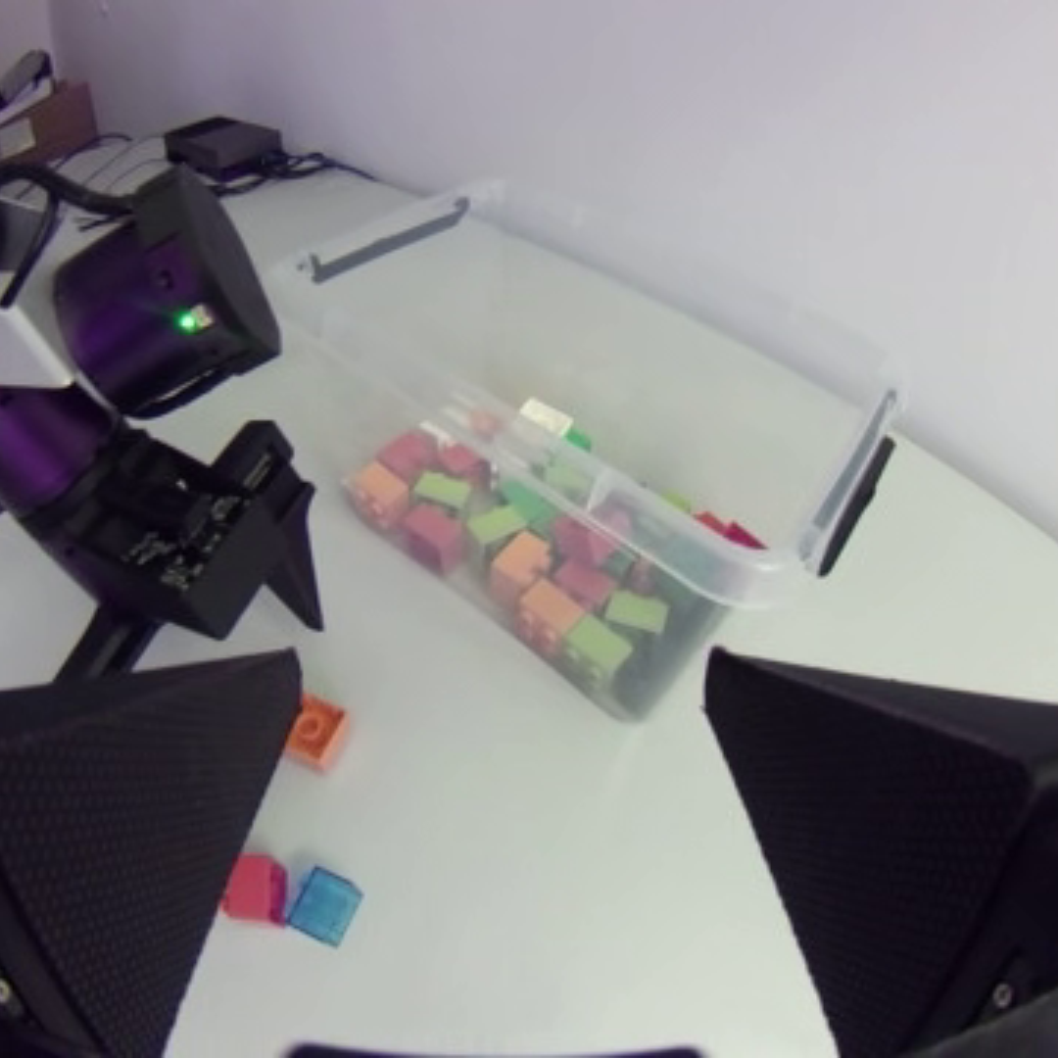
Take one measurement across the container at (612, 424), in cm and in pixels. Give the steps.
Physical size ≈ 23.5 cm
Opposite edges: (430, 575), (678, 250)
Size in pixels = √((678 − 430)² + (575 − 250)²) = 409 px
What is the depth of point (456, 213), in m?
0.388
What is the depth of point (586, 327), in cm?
40.7
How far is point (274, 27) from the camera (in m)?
0.829
